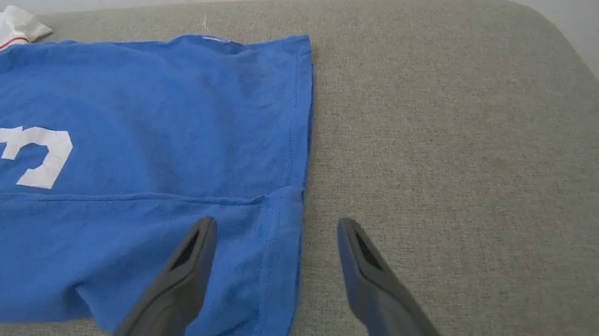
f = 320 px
[request] Quick one: pixel (160, 60) or pixel (564, 28), which is farther out from the camera?
[reply] pixel (564, 28)
[request] If I'm looking through this camera, how far away is pixel (132, 207)?
[reply] 19.4 centimetres
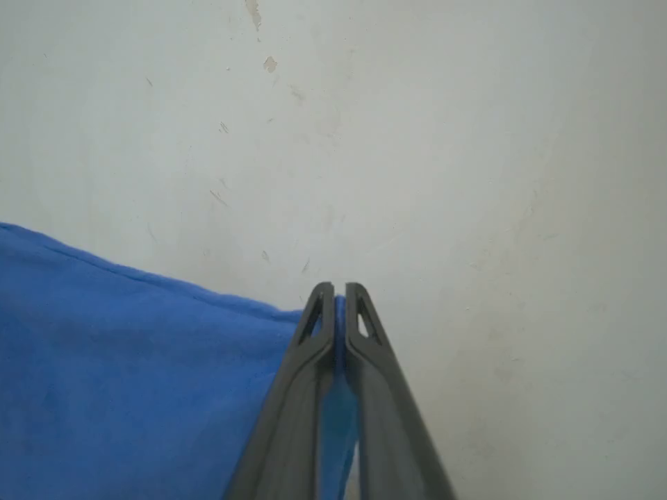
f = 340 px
[request] Quick one: pixel (666, 305) or pixel (452, 421), which is farther out from the camera?
[reply] pixel (452, 421)
[request] If I'm looking through this camera, how far away is pixel (611, 142)?
[reply] 32.2 centimetres
